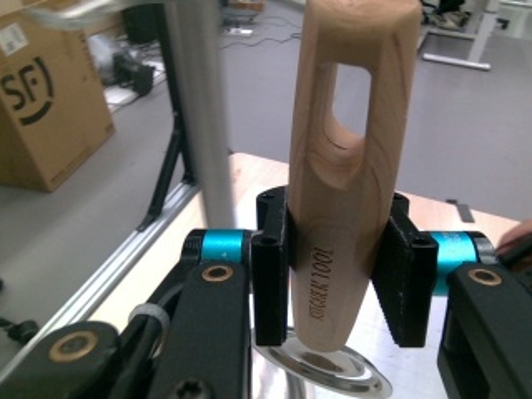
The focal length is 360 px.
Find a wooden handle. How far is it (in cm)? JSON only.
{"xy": [359, 32], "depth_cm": 6.6}
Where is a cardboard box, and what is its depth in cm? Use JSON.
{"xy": [25, 108], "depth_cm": 131.4}
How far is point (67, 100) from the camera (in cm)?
150.4
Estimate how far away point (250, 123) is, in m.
2.009
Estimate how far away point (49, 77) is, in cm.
139.1
